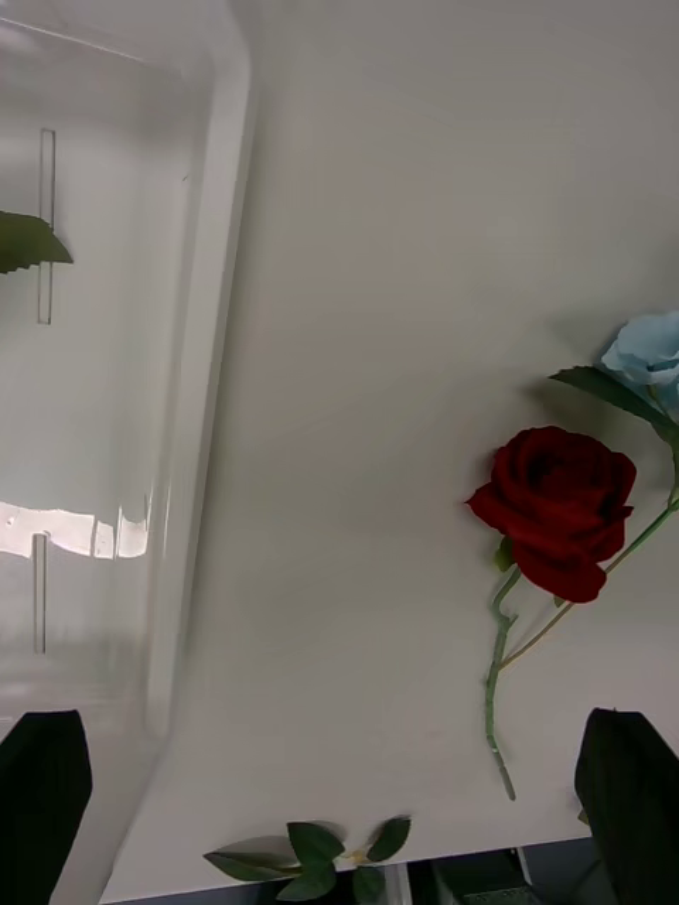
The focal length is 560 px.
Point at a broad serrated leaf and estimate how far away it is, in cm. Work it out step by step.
Position in the image: (395, 835)
Endpoints: (378, 861), (401, 816)
Size in the image = sqrt((401 - 378)**2 + (861 - 816)**2) = 51 px
Real size ~ 4.0 cm
Depth = focal length * real size / size in the image = 560 * 4.0 / 51 = 43.9 cm
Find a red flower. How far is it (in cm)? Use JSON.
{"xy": [559, 506], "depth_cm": 27.6}
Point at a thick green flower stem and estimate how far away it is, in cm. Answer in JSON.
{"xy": [502, 624], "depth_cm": 38.0}
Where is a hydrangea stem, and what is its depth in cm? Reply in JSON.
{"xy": [637, 542], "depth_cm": 37.8}
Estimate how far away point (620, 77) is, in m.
0.259
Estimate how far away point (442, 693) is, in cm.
39.4
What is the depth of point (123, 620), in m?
0.301
